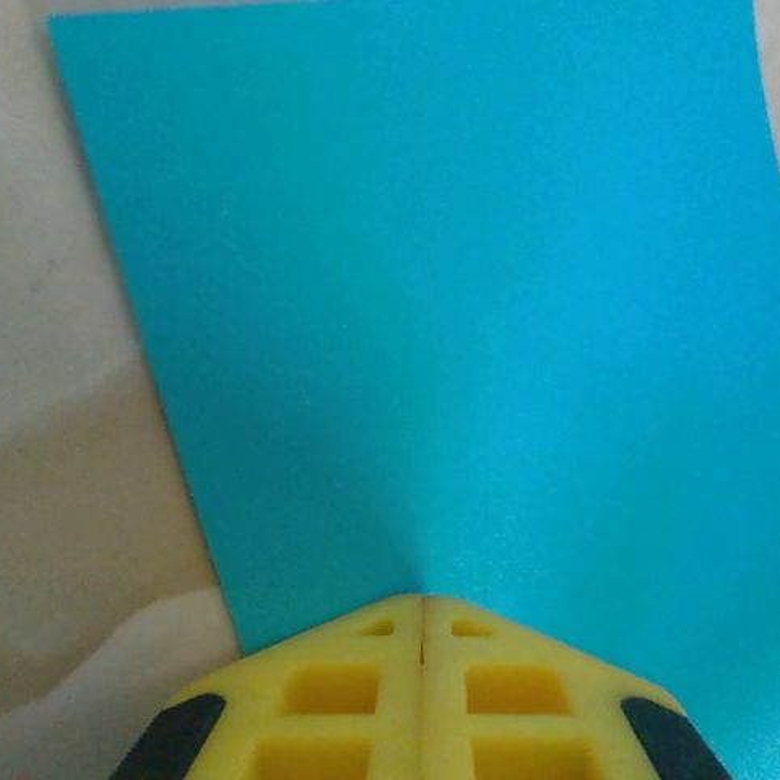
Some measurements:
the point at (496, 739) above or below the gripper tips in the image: Below
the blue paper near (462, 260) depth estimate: 0.08m
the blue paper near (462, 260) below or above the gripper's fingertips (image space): Above
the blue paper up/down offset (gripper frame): Up by 0.05m
